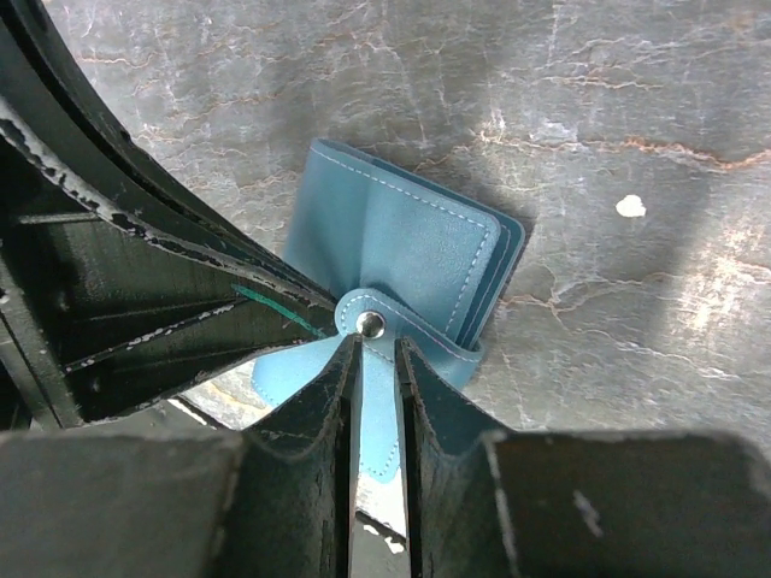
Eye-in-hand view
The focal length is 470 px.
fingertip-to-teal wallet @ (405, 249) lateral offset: Right: 0.009 meters.
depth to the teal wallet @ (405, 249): 0.145 meters.
